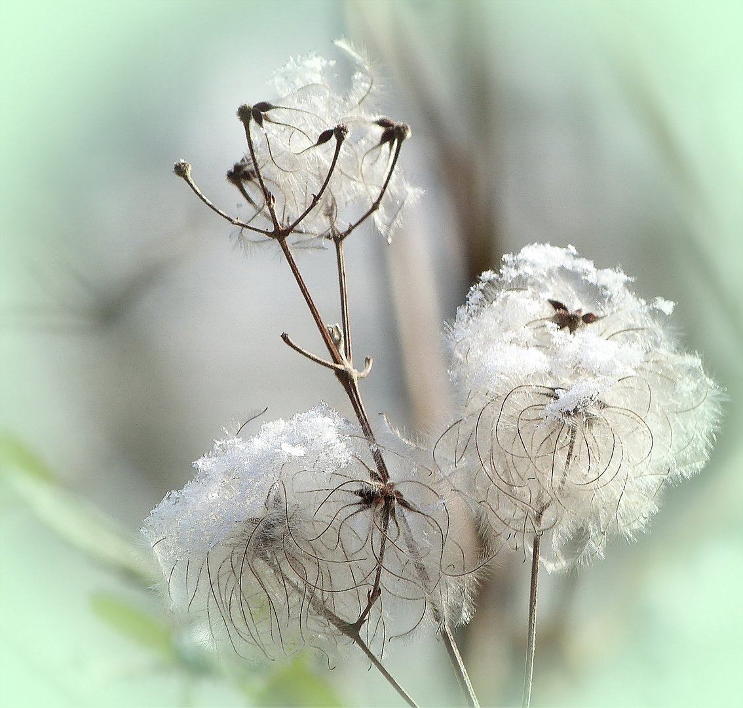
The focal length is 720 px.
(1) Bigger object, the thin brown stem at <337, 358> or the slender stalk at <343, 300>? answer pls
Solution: thin brown stem
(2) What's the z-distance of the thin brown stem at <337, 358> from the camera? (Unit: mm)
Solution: 122
